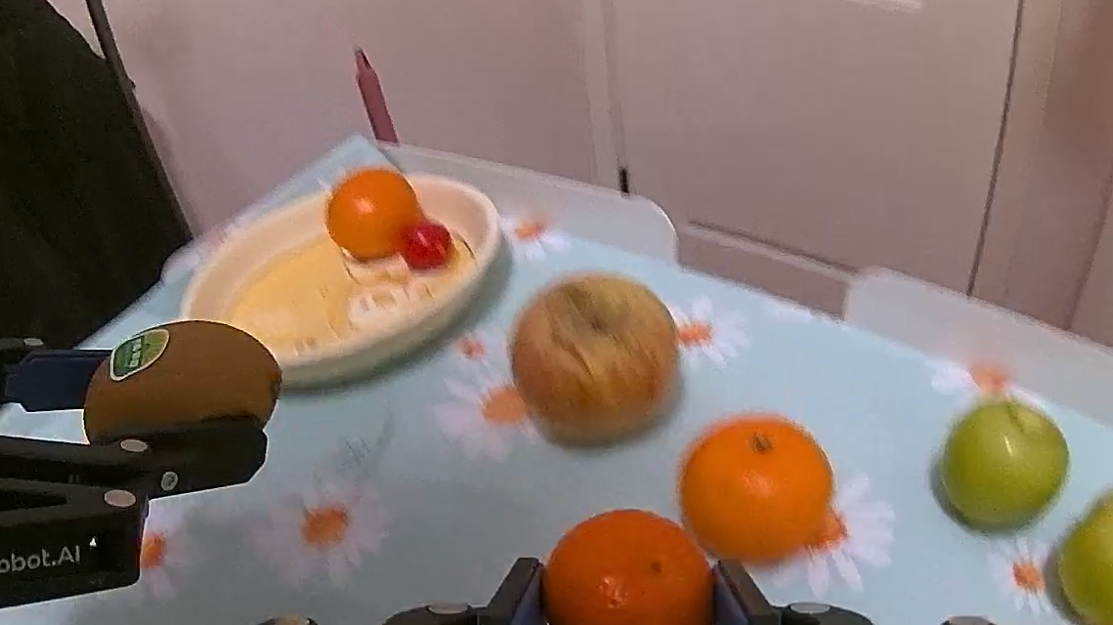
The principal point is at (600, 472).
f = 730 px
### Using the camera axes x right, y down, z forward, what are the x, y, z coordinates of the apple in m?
(-0.009, -0.016, 0.283)

